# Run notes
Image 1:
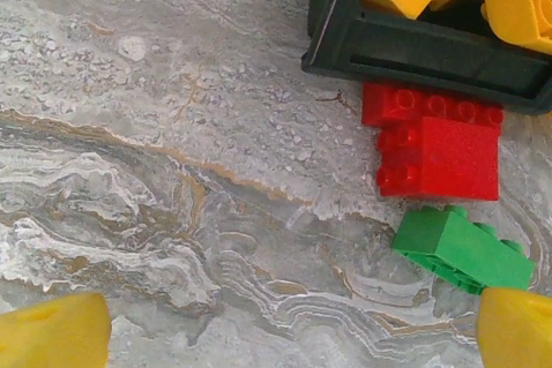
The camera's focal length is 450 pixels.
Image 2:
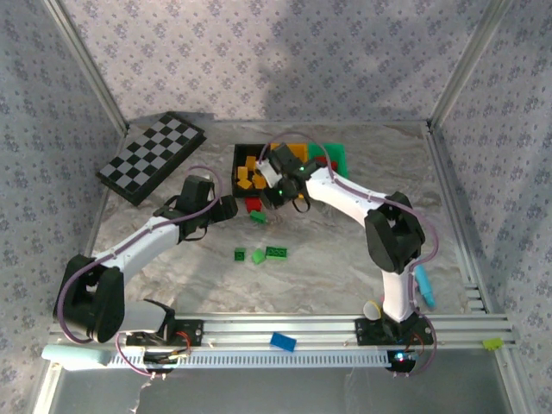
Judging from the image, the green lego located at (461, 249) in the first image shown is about 0.06 metres long.
